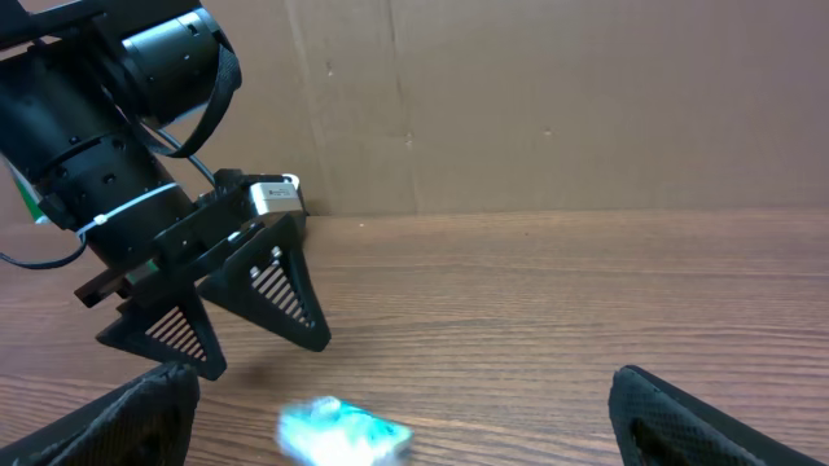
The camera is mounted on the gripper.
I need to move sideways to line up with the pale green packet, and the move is 0.052 m to the left.
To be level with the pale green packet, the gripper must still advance 0.121 m.
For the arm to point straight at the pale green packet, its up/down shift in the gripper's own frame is 0.162 m down.
